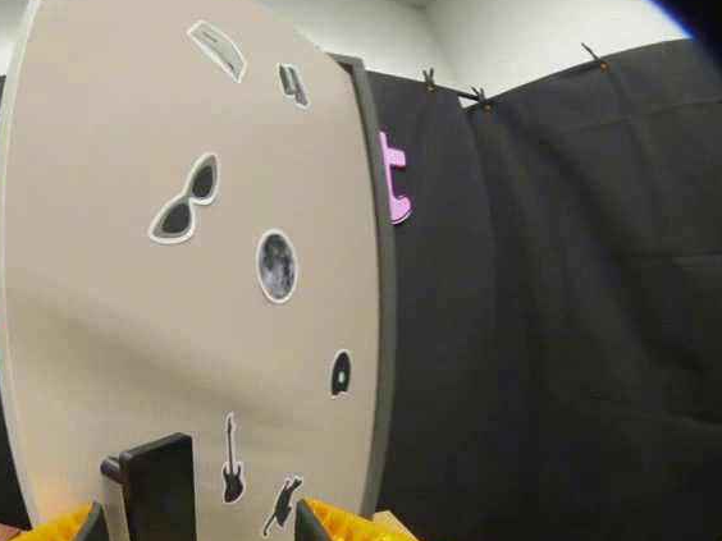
Operator: Identify the one closer to the camera: pixel (380, 45) or pixel (469, 383).
Robot: Should be pixel (469, 383).
Operator: What's the length of the vector from pixel (409, 212) to pixel (380, 45)?
Robot: Close to 86.9 centimeters.
Operator: In this image, is pixel (425, 280) over 40 centimeters away from the camera? Write 1 for yes and 0 for no.
Robot: 1
Operator: does the camera sit more than 50 centimeters from pixel (409, 416)
Write 1 for yes and 0 for no.
Robot: 1
